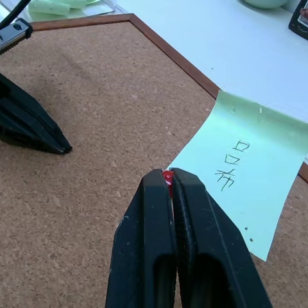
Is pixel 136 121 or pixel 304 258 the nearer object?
pixel 304 258

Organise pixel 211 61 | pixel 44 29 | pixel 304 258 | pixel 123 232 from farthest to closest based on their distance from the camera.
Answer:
pixel 211 61, pixel 44 29, pixel 304 258, pixel 123 232

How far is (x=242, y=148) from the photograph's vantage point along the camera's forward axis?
0.20 m

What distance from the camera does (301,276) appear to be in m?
0.17

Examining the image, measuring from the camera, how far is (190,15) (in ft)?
1.43

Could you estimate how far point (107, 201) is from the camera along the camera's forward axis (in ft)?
0.55

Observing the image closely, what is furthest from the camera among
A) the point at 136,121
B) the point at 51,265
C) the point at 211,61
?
the point at 211,61

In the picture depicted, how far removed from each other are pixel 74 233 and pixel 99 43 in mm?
231

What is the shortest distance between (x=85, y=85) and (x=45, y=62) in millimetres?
52

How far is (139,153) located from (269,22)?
1.494 ft

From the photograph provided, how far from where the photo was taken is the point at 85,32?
30.2 cm

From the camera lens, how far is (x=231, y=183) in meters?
0.18

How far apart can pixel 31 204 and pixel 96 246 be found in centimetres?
4.9

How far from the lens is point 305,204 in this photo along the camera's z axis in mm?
207

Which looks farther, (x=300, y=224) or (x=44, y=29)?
(x=44, y=29)

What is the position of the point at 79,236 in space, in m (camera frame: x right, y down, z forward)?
(-0.045, 0.050, 0.150)

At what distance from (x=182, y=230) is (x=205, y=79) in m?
0.25

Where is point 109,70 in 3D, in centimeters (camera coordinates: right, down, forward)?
(-4.7, -8.8, 26.4)

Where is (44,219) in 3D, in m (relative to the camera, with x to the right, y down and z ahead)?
(-0.067, 0.040, 0.152)

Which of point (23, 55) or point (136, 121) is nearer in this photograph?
point (136, 121)

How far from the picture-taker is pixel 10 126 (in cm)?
16.6

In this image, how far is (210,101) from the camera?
10.54 inches

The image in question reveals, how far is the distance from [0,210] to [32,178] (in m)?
0.03
